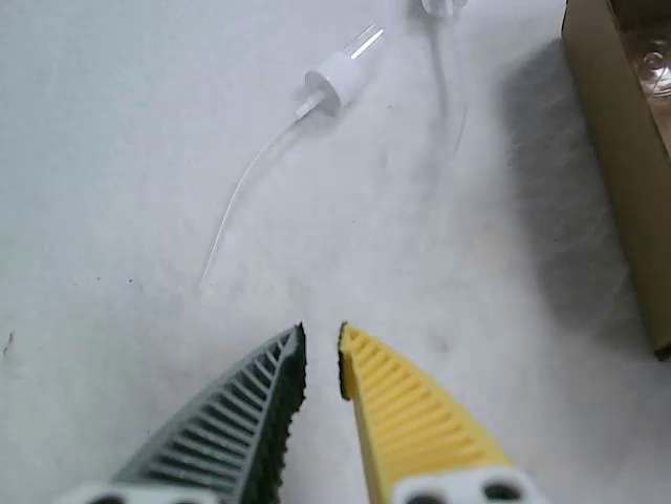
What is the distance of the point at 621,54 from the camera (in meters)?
0.163

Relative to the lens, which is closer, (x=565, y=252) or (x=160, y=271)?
(x=565, y=252)

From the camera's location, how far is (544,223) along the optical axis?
0.617 feet

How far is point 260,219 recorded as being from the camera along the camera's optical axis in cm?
21.8

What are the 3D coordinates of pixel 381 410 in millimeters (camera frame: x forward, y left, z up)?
(103, -10, -34)

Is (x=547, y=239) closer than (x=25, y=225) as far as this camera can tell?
Yes

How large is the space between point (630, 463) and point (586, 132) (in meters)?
0.129

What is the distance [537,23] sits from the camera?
0.235m

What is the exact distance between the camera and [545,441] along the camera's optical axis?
15.5 centimetres

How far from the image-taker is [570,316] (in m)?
0.171

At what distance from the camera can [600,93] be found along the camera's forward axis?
0.183 meters

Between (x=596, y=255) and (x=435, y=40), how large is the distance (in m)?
0.136

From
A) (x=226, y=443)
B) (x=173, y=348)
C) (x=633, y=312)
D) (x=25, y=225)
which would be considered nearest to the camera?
(x=226, y=443)

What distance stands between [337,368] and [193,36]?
224 millimetres

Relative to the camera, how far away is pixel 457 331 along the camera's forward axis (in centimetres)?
17.7

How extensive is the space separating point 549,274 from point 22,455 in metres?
0.222

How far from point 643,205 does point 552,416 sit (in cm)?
7.6

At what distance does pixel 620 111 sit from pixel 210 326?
0.176m

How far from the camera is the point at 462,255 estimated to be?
0.621 feet

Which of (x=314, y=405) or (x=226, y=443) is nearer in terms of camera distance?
(x=226, y=443)

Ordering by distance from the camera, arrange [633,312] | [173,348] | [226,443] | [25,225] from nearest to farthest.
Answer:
[226,443] → [633,312] → [173,348] → [25,225]

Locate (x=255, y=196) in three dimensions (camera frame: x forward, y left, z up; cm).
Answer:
(22.5, 3.8, 2.7)

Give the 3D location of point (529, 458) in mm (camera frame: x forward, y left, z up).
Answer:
(154, -63, -66)
